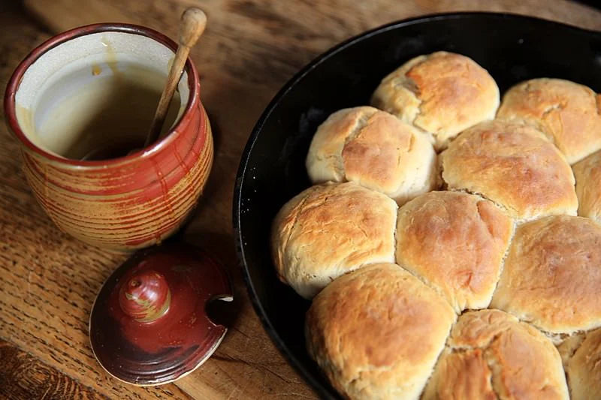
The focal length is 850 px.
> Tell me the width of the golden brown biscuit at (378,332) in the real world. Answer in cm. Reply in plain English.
Around 6.4 cm, I'd say.
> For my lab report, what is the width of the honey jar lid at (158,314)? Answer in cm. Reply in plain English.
I'd say 7.5 cm.
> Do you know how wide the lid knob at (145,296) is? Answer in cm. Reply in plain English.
2.5 cm
